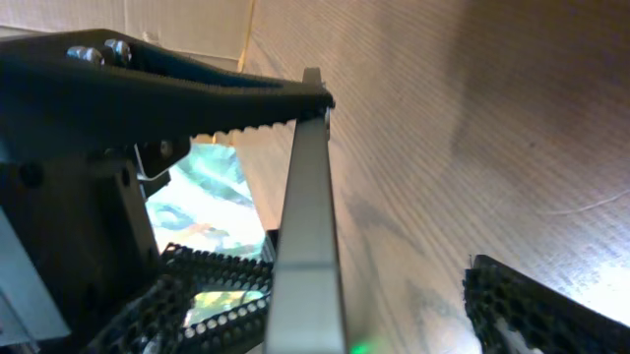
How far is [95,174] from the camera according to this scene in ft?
0.333

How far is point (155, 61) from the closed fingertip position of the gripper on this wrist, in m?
0.083

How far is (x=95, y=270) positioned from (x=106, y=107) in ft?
0.194

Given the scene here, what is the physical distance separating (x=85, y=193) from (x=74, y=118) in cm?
4.2

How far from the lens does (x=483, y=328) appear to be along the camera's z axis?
0.268 feet

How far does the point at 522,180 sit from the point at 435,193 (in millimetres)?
60

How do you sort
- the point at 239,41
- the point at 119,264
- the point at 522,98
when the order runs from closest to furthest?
the point at 119,264 < the point at 522,98 < the point at 239,41

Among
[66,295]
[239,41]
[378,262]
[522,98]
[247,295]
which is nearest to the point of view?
[66,295]

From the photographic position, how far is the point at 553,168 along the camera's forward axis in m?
0.156

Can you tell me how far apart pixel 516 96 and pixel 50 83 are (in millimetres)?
197

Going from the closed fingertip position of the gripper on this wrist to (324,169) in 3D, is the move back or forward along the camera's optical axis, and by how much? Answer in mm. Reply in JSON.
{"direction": "back", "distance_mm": 26}

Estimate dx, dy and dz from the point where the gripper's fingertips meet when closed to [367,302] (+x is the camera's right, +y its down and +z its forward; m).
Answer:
(0.052, 0.083, 0.200)

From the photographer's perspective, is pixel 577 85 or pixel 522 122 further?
pixel 522 122

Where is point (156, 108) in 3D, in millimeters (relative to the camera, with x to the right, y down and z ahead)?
(-34, -14, 68)

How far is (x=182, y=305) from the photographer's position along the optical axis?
0.090m

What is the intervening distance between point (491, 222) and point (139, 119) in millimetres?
188

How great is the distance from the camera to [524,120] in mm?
169

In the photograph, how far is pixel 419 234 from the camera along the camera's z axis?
0.236 m

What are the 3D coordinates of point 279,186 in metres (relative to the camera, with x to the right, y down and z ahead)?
(-0.051, 0.017, 0.497)

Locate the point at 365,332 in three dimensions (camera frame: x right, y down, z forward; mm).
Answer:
(50, 147, 297)

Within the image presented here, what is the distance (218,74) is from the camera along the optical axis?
9.4 cm

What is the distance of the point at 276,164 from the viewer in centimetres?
51.3

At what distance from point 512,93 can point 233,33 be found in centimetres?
59.5

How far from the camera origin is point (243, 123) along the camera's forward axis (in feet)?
0.262

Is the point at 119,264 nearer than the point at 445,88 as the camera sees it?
Yes

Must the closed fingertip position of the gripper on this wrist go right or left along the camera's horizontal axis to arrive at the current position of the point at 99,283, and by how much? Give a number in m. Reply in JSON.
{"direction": "left", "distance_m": 0.065}

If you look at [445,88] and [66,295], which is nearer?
[66,295]
